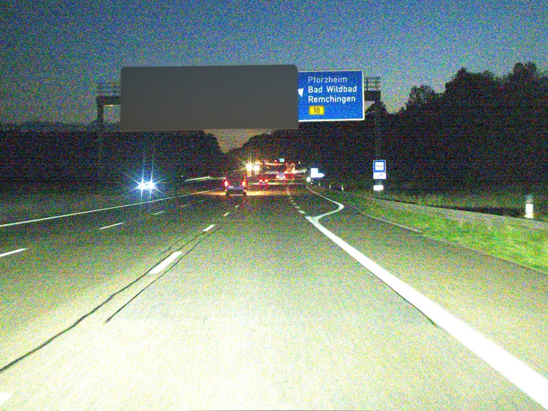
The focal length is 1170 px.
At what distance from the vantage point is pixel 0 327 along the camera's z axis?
38.4 feet

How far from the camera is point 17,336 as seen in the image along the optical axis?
435 inches

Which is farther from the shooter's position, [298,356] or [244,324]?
[244,324]

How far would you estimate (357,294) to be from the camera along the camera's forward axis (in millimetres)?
15591

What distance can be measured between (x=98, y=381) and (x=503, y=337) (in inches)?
177

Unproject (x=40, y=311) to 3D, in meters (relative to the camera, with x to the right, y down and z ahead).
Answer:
(-2.62, 1.19, 13.23)

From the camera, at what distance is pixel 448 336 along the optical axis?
11569mm

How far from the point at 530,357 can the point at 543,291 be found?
21.2 feet

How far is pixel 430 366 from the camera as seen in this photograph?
962 cm

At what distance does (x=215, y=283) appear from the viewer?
17.1 m

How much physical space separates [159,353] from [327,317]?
10.4ft

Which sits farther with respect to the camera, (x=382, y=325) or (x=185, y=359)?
(x=382, y=325)

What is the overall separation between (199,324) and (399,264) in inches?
373

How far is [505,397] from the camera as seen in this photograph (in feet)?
27.1

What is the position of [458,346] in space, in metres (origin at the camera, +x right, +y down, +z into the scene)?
(1.70, 1.29, 10.82)

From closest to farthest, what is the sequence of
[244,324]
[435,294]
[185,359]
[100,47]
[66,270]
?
[185,359] < [244,324] < [435,294] < [66,270] < [100,47]

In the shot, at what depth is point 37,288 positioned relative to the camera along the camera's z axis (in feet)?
52.3

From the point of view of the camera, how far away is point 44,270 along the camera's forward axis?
19.2 m

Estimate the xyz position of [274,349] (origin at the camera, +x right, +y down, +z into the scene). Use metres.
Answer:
(0.00, 1.28, 10.57)

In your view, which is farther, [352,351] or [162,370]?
[352,351]

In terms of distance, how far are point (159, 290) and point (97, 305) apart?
1.98m

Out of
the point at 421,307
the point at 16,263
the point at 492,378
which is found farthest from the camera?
the point at 16,263

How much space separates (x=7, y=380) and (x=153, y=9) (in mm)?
73027
